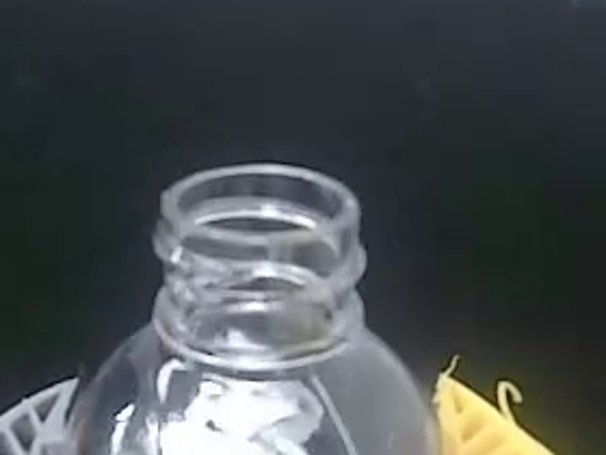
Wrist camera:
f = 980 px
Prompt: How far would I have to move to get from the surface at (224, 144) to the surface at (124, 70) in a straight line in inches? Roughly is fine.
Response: roughly 3 inches

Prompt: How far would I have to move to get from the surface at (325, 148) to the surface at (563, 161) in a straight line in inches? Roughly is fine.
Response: roughly 4 inches

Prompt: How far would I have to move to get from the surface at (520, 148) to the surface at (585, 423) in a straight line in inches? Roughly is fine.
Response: roughly 7 inches

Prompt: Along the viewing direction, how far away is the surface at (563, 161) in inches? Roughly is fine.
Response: roughly 18 inches

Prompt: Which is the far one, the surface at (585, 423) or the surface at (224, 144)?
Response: the surface at (224, 144)

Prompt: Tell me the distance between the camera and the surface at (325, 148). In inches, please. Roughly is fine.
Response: roughly 17 inches

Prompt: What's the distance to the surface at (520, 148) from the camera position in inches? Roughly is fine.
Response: roughly 18 inches

